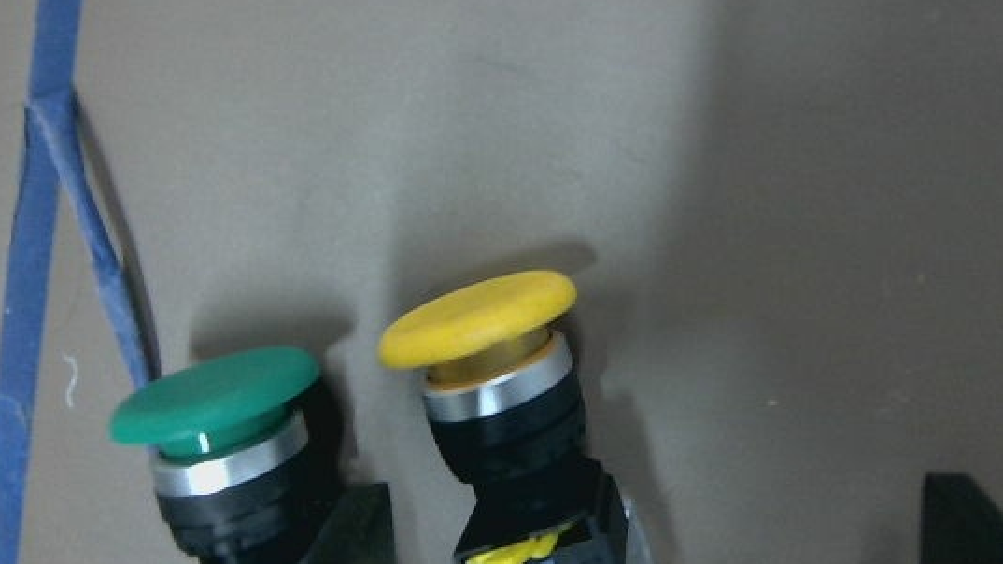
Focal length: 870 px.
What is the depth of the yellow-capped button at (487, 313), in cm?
16.0
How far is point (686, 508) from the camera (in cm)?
18.7
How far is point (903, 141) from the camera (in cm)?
17.4
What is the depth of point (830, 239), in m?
0.178
